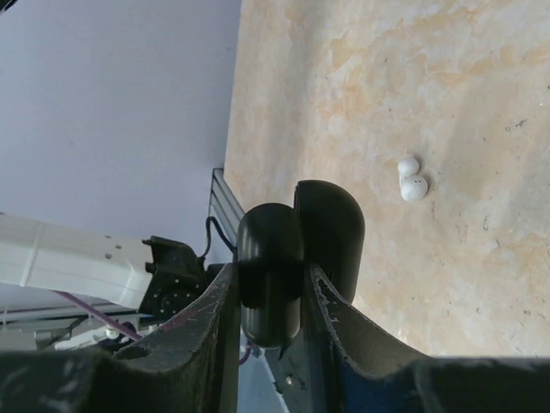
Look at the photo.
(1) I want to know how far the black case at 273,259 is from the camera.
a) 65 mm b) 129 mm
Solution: b
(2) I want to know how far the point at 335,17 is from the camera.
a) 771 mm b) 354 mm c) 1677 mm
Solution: b
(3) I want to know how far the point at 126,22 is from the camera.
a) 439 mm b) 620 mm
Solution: b
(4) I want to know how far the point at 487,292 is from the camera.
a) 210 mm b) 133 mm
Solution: a
